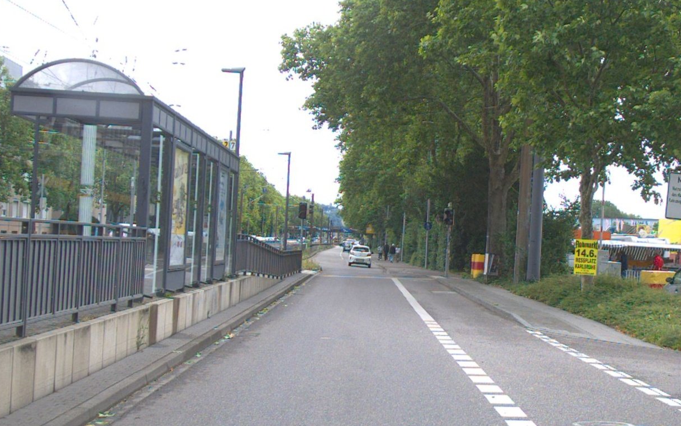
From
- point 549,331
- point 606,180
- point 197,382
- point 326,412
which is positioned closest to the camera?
point 326,412

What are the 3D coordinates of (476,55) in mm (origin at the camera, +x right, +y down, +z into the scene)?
(4100, -4502, 27106)

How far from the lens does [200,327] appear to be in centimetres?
1459

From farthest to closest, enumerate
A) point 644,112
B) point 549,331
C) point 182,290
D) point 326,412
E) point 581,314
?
point 581,314 → point 644,112 → point 549,331 → point 182,290 → point 326,412

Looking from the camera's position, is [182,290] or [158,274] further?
[182,290]

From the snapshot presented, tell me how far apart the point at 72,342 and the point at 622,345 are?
996 cm

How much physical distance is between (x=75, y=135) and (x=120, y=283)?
4751 millimetres

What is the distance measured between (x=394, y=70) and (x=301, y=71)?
14.2ft

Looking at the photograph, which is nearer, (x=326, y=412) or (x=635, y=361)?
(x=326, y=412)

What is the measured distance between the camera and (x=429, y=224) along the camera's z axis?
206 feet

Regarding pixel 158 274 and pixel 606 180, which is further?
pixel 606 180

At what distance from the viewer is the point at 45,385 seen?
25.5ft

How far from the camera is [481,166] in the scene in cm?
4646

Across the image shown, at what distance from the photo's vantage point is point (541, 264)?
3322 cm

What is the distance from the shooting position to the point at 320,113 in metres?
40.4

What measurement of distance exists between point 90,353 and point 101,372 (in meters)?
0.44

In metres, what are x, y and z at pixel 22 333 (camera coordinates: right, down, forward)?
(-2.65, 0.96, 7.67)

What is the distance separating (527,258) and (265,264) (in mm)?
11450

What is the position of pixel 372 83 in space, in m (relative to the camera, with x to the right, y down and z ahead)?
(1.29, -4.82, 35.52)

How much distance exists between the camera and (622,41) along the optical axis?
67.1 ft

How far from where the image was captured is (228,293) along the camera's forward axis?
18.2 metres

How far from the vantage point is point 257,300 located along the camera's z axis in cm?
2131

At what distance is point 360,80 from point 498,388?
2821 cm
